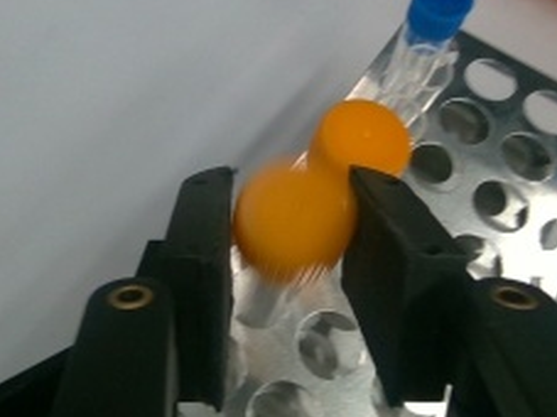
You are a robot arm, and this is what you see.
Of the two, the point at [96, 57] and the metal rack at [504, 202], which one is farther back?
The point at [96, 57].
From the camera's point of view, which is nearer: the point at [28, 295] or the orange-capped tube at [293, 224]?
The orange-capped tube at [293, 224].
How far is the metal rack at [504, 202] from the orange-capped tube at [293, 224], in cm?
11.2 centimetres.
Measure the point at [477, 199] to the point at [28, 295], straight line. Use cm.
17.7 centimetres.
From this vantage point, how far off is the point at [477, 199], in cm?
17.7 centimetres.
Guess how far the point at [455, 283] is from the lens. Use cm.
7.7 centimetres.
What's the distance to the point at [300, 23] from the camera position, in cm?
29.4 centimetres.
